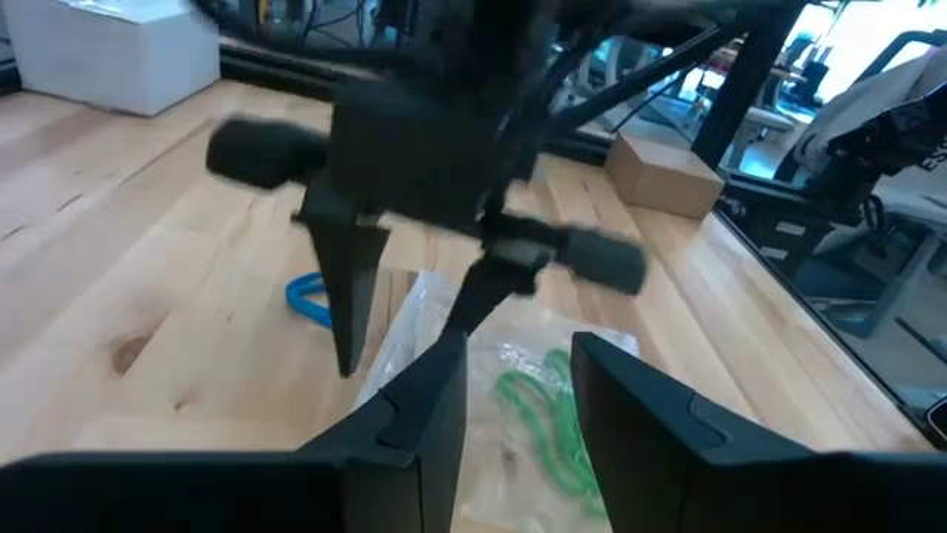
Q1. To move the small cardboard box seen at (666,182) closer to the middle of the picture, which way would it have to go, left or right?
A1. Left

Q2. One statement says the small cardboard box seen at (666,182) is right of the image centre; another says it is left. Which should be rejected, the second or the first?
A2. The second

